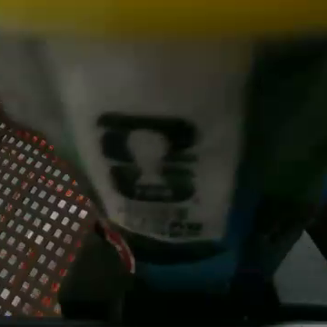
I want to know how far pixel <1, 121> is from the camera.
12.1 in.

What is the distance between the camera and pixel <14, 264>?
9.4 in.

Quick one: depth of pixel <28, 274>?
9.2 in.

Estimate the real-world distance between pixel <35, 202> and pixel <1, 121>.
4.2 in.

